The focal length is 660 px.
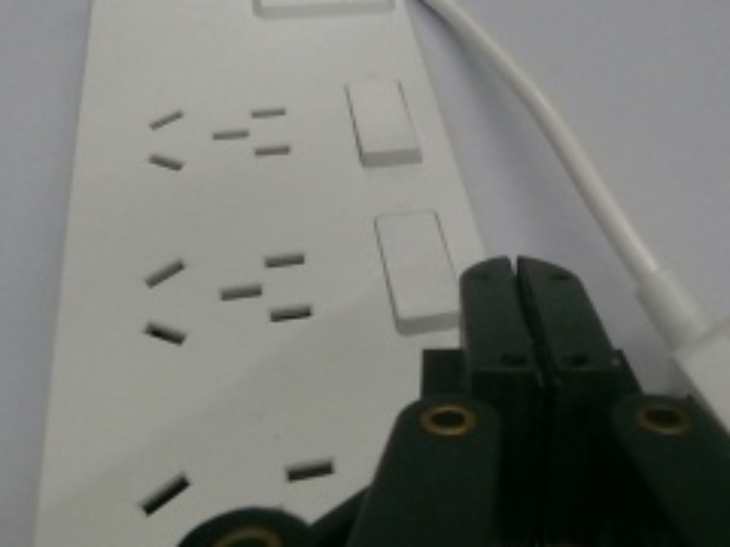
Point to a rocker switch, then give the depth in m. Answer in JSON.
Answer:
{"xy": [415, 268], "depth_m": 0.136}

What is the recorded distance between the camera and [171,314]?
0.130 meters

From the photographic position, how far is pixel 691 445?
6.4 cm

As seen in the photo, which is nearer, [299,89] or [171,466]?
[171,466]

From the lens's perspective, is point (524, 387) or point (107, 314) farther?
point (107, 314)

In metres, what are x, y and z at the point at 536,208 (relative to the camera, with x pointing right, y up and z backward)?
(0.047, 0.018, -0.178)

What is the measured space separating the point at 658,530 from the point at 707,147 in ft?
0.549

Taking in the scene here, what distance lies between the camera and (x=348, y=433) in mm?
116

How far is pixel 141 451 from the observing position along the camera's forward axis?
0.378 feet

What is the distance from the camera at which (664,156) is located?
0.190m

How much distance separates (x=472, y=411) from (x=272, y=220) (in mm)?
82

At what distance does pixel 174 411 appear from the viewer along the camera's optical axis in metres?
0.119

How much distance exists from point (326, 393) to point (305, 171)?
0.054 m

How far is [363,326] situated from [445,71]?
0.114 meters

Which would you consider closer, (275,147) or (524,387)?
(524,387)

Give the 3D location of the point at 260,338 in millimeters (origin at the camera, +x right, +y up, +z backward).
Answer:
(-19, -12, -127)

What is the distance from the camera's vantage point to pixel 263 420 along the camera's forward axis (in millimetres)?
118

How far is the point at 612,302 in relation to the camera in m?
0.160
